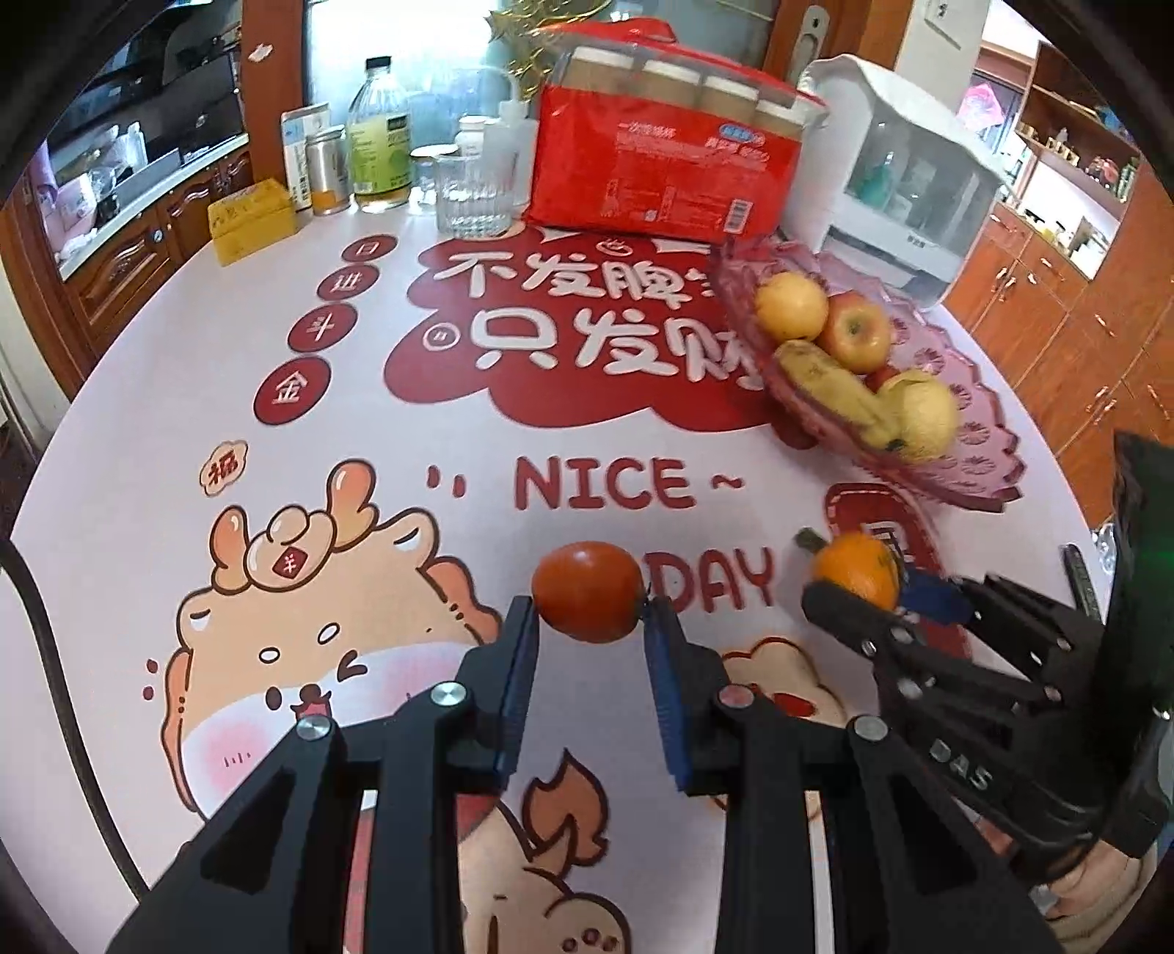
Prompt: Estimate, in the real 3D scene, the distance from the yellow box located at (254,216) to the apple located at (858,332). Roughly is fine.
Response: 0.59 metres

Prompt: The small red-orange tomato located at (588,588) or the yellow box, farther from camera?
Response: the yellow box

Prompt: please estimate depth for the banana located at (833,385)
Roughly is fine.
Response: 0.21 metres

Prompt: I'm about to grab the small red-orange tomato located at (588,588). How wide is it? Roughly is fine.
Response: 0.03 metres

